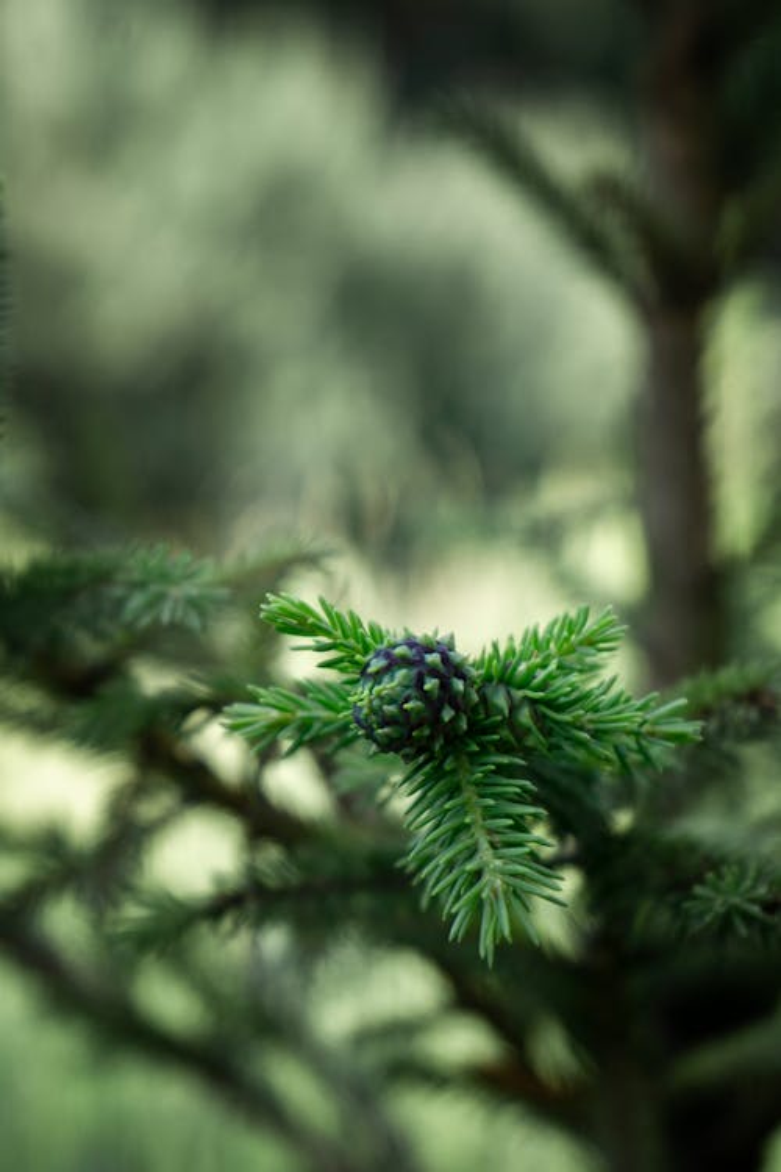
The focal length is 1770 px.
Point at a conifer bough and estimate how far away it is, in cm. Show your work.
Position in the image: (466, 739)
Endpoints: (250, 688), (663, 763)
Apparent size = sqrt((663 - 250)^2 + (763 - 688)^2) = 420 px
Real size: about 9.1 cm
Depth = focal length * real size / apparent size = 1770 * 9.1 / 420 = 38.4 cm
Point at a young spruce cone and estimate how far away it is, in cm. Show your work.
Position in the image: (414, 696)
Endpoints: (367, 736), (461, 655)
Apparent size = sqrt((461 - 367)^2 + (736 - 655)^2) = 124 px
Real size: about 2.6 cm
Depth = focal length * real size / apparent size = 1770 * 2.6 / 124 = 37.1 cm
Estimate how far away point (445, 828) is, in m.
0.375
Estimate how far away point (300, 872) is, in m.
0.498
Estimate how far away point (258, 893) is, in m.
0.492
